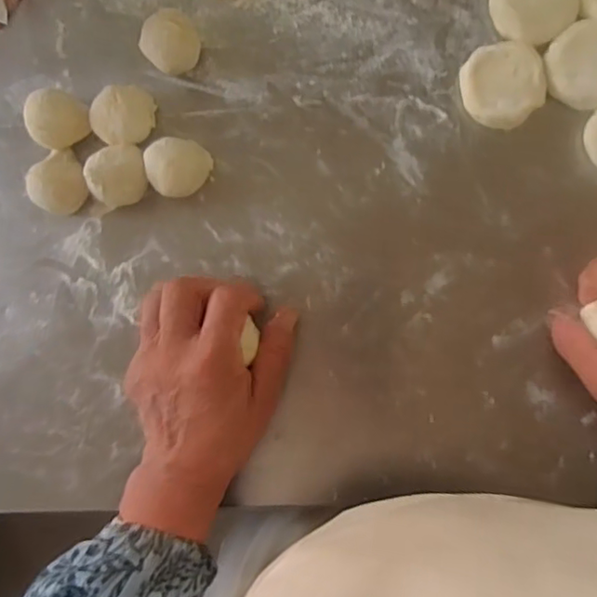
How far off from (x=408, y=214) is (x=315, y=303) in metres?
0.09

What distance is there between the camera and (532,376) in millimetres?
409

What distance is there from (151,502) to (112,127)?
0.832 feet

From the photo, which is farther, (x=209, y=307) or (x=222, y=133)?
(x=222, y=133)

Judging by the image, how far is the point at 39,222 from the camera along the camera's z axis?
0.45 meters

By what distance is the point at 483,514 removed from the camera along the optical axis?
303 mm

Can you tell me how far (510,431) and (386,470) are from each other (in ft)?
0.29

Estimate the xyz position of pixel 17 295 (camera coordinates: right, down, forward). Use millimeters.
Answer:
(-213, -4, 450)

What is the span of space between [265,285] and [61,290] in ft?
0.50

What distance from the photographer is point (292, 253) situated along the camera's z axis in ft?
1.40

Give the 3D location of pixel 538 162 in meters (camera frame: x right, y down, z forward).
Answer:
(0.170, -0.097, 0.412)

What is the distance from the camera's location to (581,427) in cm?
40.3

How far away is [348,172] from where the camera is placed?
425 millimetres

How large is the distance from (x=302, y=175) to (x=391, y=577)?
27.3cm

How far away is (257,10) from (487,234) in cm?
23.7

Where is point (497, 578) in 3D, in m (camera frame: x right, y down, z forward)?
(0.079, 0.111, 0.241)

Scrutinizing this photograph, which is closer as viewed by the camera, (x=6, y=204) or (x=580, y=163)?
(x=580, y=163)

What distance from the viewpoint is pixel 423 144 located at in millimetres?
420

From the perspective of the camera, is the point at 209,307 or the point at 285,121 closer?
the point at 209,307

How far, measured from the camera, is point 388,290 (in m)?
0.42

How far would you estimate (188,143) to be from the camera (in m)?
0.42
